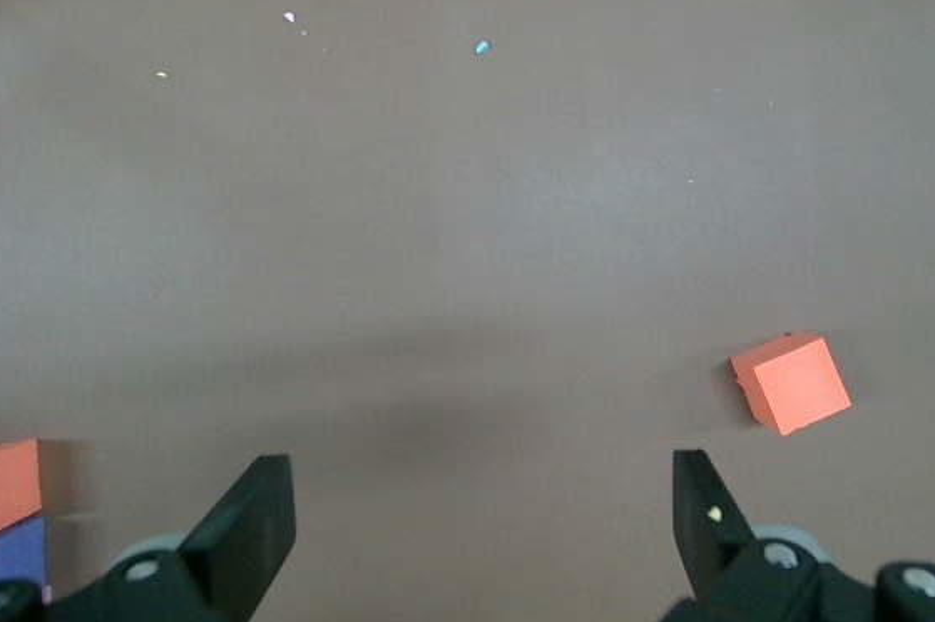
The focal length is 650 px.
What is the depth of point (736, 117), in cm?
58.0
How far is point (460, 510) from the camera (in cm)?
56.3
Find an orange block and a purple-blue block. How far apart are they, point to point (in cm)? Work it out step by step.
Orange block: pixel (788, 377), depth ≈ 50.9 cm
Purple-blue block: pixel (15, 549), depth ≈ 53.3 cm
Difference across the image ≈ 64.8 cm
Depth difference = 53.3 − 50.9 = 2.4 cm
Straight-line distance = √(difference across the image² + depth difference²) = √(64.8² + 2.4²) = 64.8 cm
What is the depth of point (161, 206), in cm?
57.4
